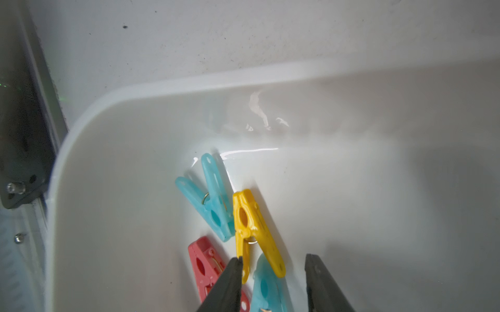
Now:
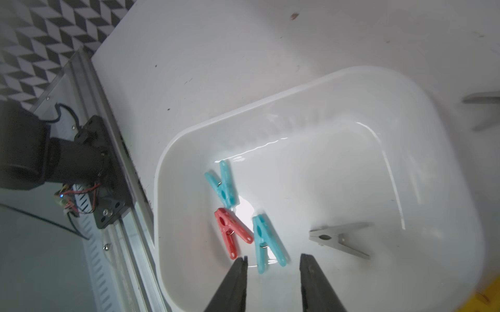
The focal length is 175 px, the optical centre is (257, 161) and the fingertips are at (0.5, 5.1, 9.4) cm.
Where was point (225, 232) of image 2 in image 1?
[204, 286]
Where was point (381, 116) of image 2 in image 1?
out of view
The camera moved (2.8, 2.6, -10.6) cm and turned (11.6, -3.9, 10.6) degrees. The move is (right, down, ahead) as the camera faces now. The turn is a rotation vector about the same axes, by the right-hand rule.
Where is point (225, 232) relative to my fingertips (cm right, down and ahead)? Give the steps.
Same point in image 1: (204, 286)
Lens distortion: small
With the camera's turn undone = (204, 286) rotated by (-11.6, 3.9, -10.6) degrees = (239, 355)
Shift in y = 355 − 232 = 123 px
Pixels from centre = 355 − 161 = 194 px
Depth = (focal length × move down − pixels from centre × move ahead) ÷ shift = (175 × 2.6 − 194 × (-10.6)) ÷ 123 = (455 − (-2056.4)) ÷ 123 = 2511.4 ÷ 123 = 20.4 cm
Right of the camera ≈ -3.7 cm
Down from the camera ≈ 7.8 cm
From the fingertips = (right, down, depth) − fingertips = (-3.7, 7.8, 20.4) − (0.5, 5.1, 9.4) = (-4.2, 2.7, 11.0) cm
If I closed now, would that point be between the fingertips? no
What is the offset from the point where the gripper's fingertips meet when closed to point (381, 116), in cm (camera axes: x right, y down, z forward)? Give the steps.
Same point in image 1: out of view, so can't triangulate
Depth ≈ 16.5 cm
Right of the camera ≈ 11.6 cm
Down from the camera ≈ -3.9 cm
From the fingertips = (right, down, depth) − fingertips = (11.6, -3.9, 16.5) − (0.5, 5.1, 9.4) = (11.1, -9.0, 7.1) cm
If I closed now, would that point be between the fingertips? no
